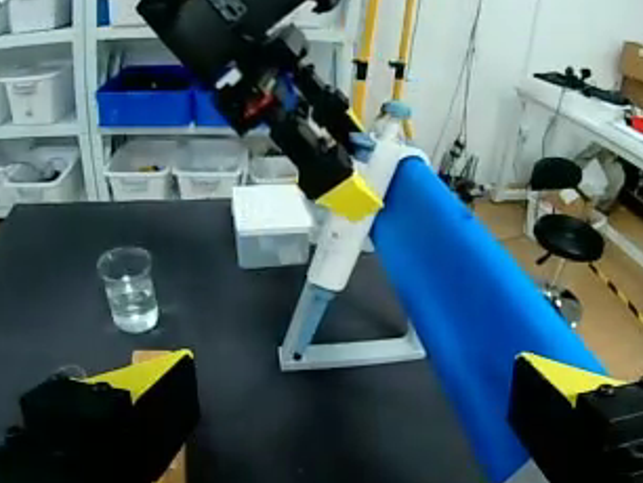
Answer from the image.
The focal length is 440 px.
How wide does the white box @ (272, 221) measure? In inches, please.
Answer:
Somewhere near 4.1 inches.
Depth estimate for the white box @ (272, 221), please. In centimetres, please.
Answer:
59.8 centimetres.
